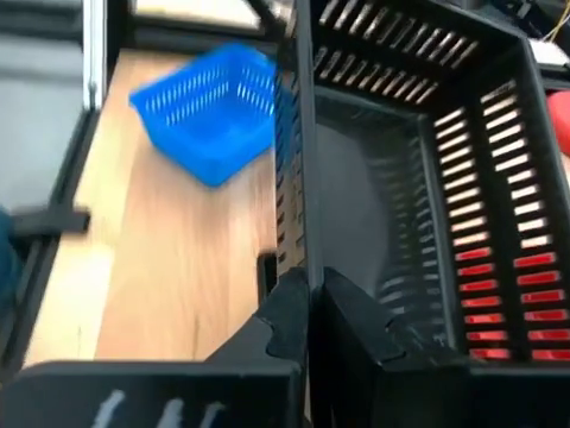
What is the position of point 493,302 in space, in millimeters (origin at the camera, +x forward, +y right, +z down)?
(160, 86, 36)

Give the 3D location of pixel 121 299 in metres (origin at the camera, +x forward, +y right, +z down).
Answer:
(0.288, -0.125, 0.065)

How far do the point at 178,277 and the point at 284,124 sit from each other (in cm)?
21.3

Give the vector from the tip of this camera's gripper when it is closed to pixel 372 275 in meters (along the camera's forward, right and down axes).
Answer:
(0.051, 0.029, 0.006)

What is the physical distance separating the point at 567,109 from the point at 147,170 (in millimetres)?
545

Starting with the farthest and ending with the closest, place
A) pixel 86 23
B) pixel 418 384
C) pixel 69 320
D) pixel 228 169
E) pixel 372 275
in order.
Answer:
pixel 86 23 > pixel 228 169 > pixel 69 320 > pixel 372 275 > pixel 418 384

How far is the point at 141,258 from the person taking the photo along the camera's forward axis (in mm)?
312

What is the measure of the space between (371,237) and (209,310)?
173 millimetres

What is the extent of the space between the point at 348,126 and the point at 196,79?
0.268 meters

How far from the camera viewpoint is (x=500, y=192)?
0.166 m

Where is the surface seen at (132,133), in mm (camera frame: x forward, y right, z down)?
(394, -159, -83)

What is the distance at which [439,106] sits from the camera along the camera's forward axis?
0.195 meters

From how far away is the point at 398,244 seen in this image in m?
0.169

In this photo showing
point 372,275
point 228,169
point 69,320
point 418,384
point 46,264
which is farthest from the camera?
point 228,169

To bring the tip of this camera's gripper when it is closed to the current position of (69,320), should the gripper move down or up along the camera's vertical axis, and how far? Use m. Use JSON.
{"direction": "down", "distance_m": 0.058}

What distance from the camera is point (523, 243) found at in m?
0.154

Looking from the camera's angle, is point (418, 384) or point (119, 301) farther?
point (119, 301)

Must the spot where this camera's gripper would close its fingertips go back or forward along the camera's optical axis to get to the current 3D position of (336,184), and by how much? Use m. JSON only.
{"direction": "forward", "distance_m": 0.060}

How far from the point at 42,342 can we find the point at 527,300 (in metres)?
0.290

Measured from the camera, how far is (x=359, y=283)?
158 mm

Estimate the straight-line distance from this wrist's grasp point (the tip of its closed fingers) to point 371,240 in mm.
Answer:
63

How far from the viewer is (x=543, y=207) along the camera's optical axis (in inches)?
5.86

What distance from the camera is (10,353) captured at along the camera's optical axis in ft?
0.826

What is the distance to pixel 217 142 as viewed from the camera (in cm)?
40.9

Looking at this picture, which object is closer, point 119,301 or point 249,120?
point 119,301

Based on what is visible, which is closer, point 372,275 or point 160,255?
point 372,275

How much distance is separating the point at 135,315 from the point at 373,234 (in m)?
0.201
